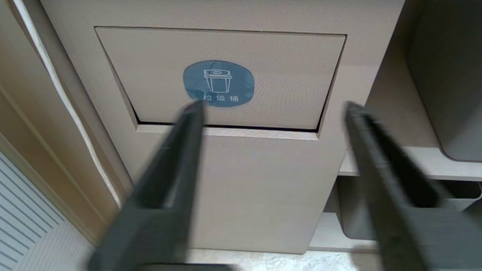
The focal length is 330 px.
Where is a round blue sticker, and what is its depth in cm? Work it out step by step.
Position in the image: (218, 81)
Edge pixels: (184, 83), (253, 83)
Size in pixels = 253 − 184 = 69 px
Real size ≈ 9.8 cm
Distance = focal length × real size ÷ size in pixels = 330 × 9.8 ÷ 69 = 46.9 cm
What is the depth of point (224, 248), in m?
0.929
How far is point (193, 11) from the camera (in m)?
0.354
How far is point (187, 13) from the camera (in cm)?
35.7
